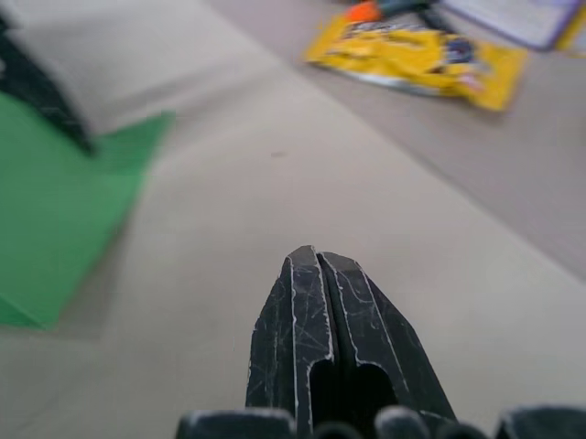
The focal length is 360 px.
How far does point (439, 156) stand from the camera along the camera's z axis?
20.8cm

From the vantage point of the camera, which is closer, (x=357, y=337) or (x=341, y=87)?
(x=357, y=337)

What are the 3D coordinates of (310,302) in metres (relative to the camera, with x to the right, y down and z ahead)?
(0.003, 0.016, 0.069)

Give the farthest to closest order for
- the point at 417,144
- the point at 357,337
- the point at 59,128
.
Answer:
the point at 417,144 → the point at 59,128 → the point at 357,337

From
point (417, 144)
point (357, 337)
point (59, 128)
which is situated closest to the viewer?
point (357, 337)

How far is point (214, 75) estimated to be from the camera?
0.776 ft

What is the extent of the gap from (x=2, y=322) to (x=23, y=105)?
9.8cm

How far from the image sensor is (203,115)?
0.215 metres

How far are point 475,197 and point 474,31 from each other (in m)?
0.179

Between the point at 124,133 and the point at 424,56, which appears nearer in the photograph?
the point at 124,133

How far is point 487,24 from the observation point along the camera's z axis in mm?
295

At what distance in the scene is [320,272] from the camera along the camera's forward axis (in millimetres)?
78

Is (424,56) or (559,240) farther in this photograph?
(424,56)

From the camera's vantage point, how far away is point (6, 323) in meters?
0.140

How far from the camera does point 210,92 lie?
0.227 m

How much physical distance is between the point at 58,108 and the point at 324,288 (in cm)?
17.1

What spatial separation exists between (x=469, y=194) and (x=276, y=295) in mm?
157

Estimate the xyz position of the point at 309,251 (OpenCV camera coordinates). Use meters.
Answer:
(0.004, 0.009, 0.089)

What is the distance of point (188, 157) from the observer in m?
0.196

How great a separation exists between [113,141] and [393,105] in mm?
172

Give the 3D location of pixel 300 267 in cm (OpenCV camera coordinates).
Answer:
(0.1, 1.1, 7.9)

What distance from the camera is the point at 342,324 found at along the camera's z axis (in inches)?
2.54

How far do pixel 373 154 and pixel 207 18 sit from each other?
0.580ft
